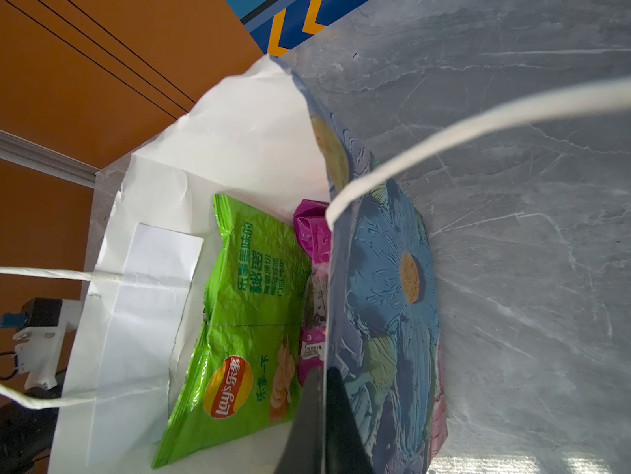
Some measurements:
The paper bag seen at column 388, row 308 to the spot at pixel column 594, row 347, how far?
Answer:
244 mm
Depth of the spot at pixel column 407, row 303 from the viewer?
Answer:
184 mm
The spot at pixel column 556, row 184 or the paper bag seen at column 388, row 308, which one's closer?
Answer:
the paper bag seen at column 388, row 308
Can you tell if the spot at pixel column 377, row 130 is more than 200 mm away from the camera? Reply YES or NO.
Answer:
YES
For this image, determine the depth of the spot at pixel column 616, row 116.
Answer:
265 mm
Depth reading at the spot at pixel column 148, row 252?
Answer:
238 mm
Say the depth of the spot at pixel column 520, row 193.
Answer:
290 mm
